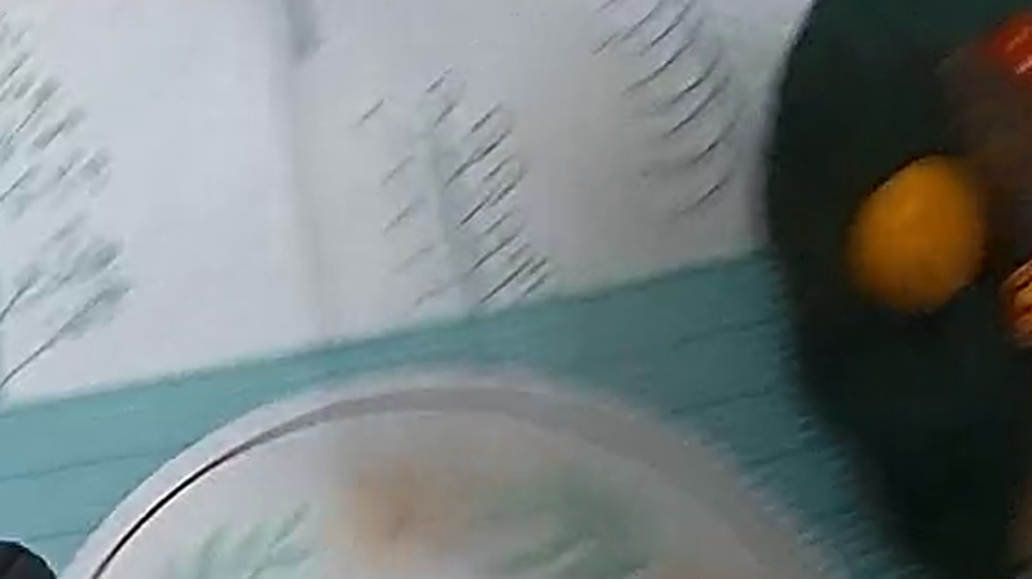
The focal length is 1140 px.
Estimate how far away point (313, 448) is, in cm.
25.8
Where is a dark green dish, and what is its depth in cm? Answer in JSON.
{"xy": [925, 394], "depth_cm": 25.3}
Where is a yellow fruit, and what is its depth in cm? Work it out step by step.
Pixel: (916, 243)
Edge pixels: (880, 184), (959, 289)
Apparent span = sqrt((959 - 880)^2 + (289 - 184)^2) = 131 px
True span ≈ 3.1 cm
Depth = focal length * true span / apparent span = 1140 * 3.1 / 131 = 27.0 cm
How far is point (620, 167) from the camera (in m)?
0.294
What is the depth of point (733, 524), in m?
0.250
